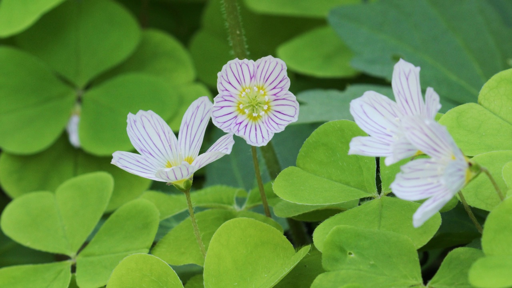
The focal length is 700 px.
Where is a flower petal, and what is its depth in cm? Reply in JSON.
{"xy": [194, 128], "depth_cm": 12.4}
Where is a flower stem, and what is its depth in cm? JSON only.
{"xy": [260, 182], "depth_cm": 13.3}
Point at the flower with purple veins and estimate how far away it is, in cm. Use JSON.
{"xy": [169, 147], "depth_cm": 12.5}
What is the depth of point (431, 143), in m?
0.10
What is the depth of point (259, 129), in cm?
12.3
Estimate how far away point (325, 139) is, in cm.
12.8
